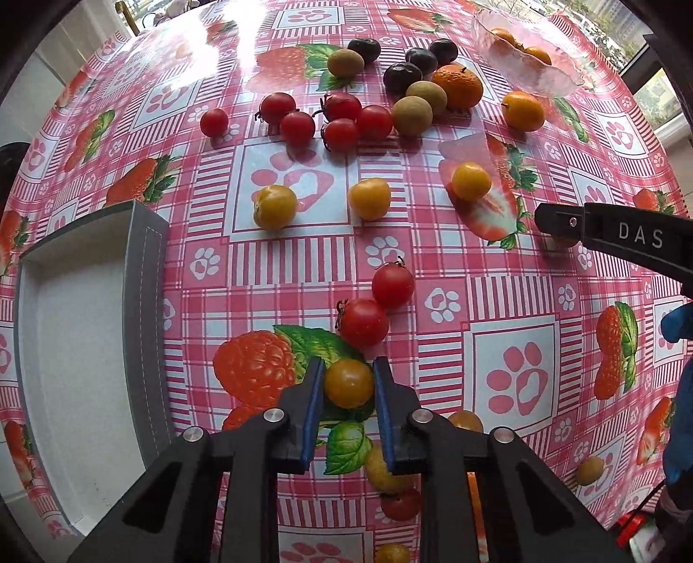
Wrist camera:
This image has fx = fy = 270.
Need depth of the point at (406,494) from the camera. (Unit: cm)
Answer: Approximately 10.7 cm.
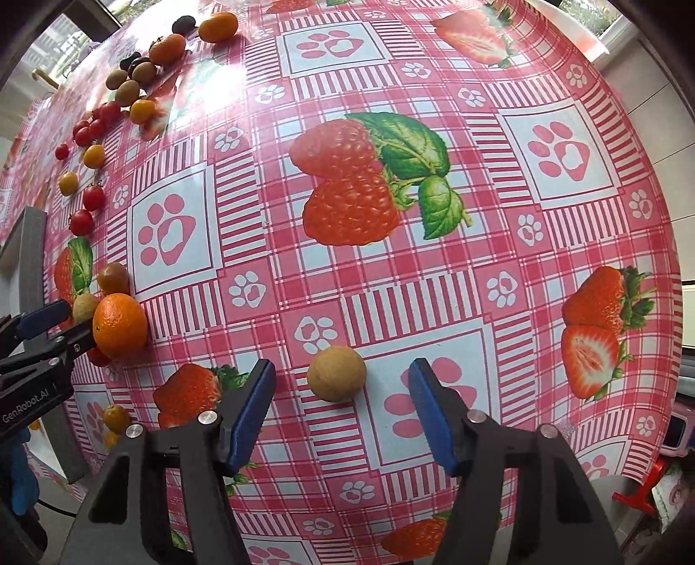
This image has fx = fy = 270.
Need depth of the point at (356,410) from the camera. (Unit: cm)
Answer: Approximately 12.3 cm.
